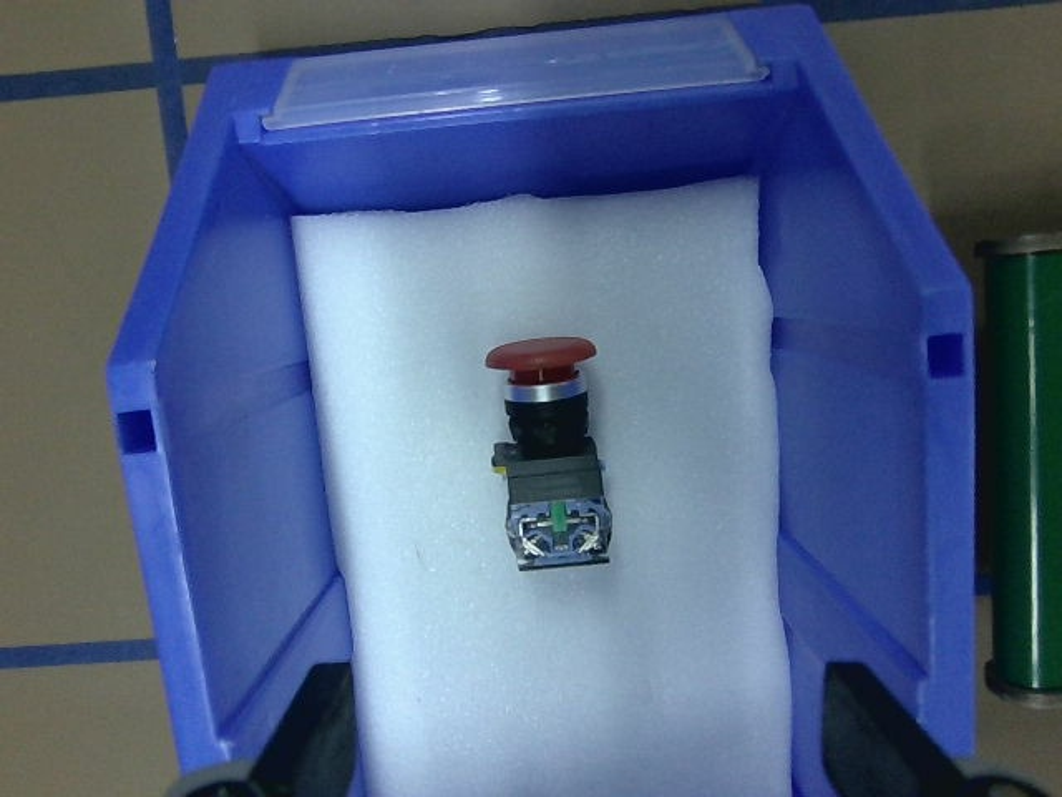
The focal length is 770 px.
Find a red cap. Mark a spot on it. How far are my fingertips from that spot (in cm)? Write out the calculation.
Where the fingertips would meet: at (595, 677), depth ≈ 16.0 cm
Red cap: at (540, 361), depth ≈ 25.0 cm
Ahead = object depth - fingertip depth = 25.0 - 16.0 = 9.0 cm
Right of the fingertips ≈ -1.1 cm
Down from the fingertips ≈ -7.1 cm
Distance = sqrt(ahead^2 + right^2 + down^2) = sqrt(9.0^2 + (-1.1)^2 + (-7.1)^2) = 11.5 cm
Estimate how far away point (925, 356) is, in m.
0.179
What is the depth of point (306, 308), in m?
0.282
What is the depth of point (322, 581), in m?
0.281
